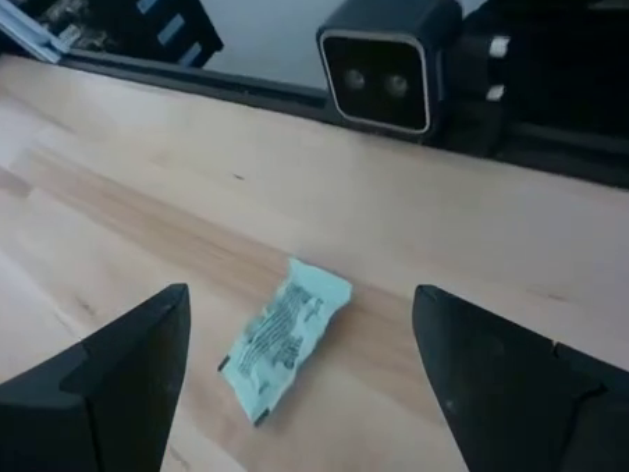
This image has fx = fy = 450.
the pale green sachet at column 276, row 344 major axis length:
2 inches
